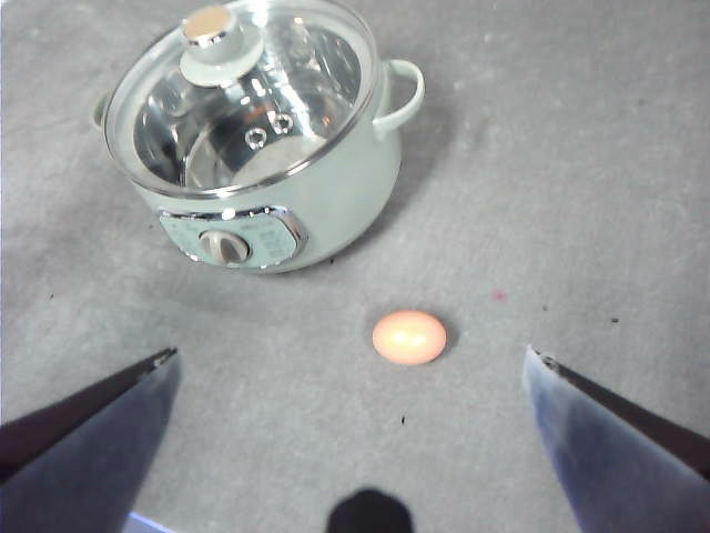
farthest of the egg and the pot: the pot
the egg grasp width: 6.0 centimetres
